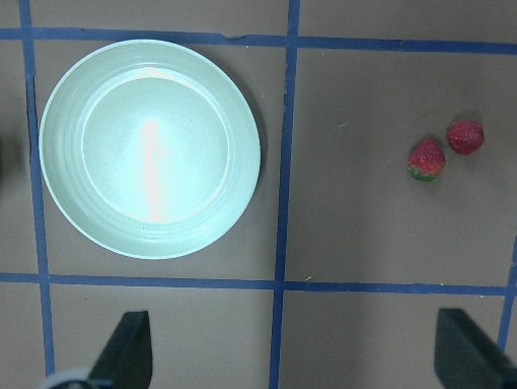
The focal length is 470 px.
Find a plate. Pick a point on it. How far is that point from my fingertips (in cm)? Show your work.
Where the fingertips would meet: pixel (292, 319), depth ≈ 15.9 cm
Plate: pixel (150, 141), depth ≈ 44.0 cm
Ahead = object depth − fingertip depth = 44.0 − 15.9 = 28.1 cm
Right of the fingertips ≈ -11.1 cm
Down from the fingertips ≈ -9.6 cm
Distance = √(ahead² + right² + down²) = √(28.1² + (-11.1)² + (-9.6)²) = 31.7 cm
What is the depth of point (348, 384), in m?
0.51
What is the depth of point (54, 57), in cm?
42.9
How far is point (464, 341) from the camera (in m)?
0.12
